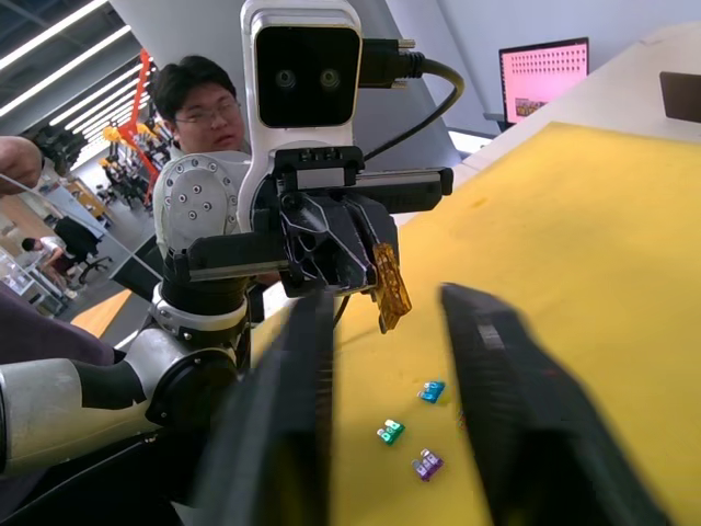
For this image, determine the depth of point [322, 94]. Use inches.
7.2 inches
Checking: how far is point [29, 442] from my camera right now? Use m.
0.243 metres
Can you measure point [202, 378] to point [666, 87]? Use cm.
58.5 centimetres
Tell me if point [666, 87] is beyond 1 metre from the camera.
no
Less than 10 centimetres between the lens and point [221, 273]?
no
